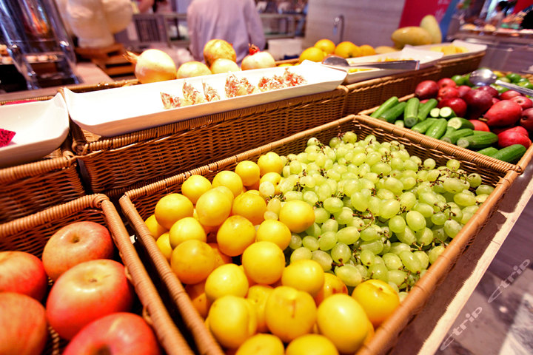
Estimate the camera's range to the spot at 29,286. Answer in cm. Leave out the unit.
33.4
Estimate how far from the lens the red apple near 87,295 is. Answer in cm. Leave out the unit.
30.6
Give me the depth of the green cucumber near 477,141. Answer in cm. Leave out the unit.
59.3
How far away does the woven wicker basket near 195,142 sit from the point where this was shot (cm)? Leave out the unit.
47.5
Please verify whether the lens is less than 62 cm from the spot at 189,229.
Yes
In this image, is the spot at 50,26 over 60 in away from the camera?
No
